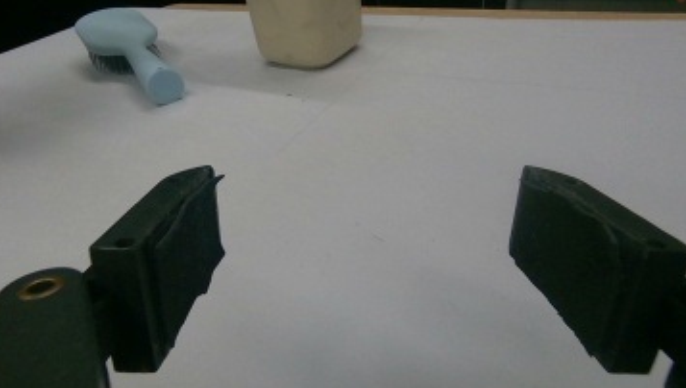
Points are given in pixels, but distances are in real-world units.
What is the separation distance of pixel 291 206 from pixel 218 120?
0.127 m

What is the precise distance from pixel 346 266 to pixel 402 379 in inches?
2.15

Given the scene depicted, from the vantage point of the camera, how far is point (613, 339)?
0.074 meters

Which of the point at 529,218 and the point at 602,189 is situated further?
the point at 602,189

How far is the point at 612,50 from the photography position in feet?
1.066

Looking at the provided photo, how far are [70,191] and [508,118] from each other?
278 mm

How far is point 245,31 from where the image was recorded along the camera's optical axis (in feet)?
1.572

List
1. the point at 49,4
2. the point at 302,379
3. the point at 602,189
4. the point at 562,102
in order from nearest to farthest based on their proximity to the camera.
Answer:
the point at 302,379 < the point at 602,189 < the point at 562,102 < the point at 49,4

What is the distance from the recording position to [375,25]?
441mm

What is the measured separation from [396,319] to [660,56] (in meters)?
0.298

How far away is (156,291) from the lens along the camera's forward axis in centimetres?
7.0

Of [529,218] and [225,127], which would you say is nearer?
[529,218]

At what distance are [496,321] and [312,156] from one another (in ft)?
0.469

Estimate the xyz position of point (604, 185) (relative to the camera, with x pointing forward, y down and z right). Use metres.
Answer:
(0.207, -0.004, 0.128)

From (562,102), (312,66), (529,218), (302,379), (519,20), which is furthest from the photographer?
(519,20)

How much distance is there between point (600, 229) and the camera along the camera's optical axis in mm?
75

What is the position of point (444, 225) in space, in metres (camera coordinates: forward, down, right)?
(0.197, 0.015, 0.047)

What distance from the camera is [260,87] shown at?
0.347 m

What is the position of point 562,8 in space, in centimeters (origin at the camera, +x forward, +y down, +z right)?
(149.4, -66.8, 78.8)

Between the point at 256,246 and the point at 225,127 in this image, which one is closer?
the point at 256,246

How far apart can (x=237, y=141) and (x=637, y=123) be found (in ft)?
0.801

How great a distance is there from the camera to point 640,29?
1.145ft

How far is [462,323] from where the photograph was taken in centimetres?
15.7
